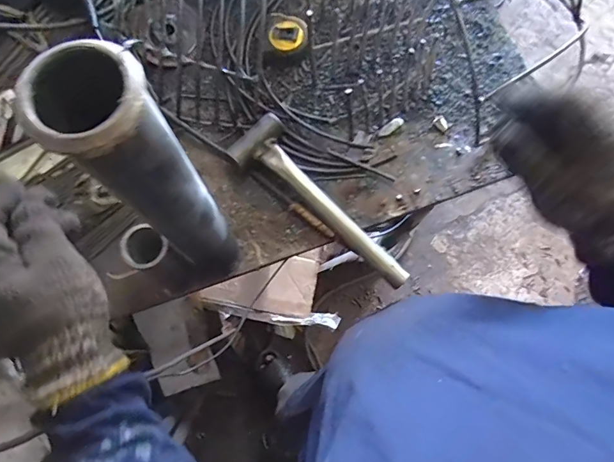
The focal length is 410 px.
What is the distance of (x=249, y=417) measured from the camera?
1.227m

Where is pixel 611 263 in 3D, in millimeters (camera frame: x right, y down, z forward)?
(257, 28, 343)

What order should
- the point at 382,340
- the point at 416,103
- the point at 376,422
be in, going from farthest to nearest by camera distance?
the point at 416,103, the point at 382,340, the point at 376,422

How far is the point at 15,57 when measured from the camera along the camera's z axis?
509mm

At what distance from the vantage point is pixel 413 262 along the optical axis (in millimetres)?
1379

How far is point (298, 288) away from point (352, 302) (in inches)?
12.26

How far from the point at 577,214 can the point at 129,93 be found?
337 mm

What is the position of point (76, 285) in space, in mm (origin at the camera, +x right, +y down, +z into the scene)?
(-161, 38, 282)

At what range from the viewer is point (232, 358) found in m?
1.188

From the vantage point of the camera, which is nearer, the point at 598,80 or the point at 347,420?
the point at 347,420

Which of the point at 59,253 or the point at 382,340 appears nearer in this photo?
the point at 59,253

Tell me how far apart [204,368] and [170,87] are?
2.335 ft

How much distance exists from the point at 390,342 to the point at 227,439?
1.094m

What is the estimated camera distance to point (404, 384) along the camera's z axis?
0.283 m

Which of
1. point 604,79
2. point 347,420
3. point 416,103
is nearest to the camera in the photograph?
point 347,420

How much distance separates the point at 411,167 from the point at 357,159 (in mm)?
66

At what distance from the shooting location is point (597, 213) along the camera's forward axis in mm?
324

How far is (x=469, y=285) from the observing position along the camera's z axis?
1362 mm

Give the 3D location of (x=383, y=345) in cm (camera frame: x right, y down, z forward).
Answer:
(6.6, 9.8, 34.5)

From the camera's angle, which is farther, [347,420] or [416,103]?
[416,103]

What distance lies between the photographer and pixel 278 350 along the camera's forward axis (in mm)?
1282

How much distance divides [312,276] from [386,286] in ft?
1.143

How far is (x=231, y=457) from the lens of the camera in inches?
48.16
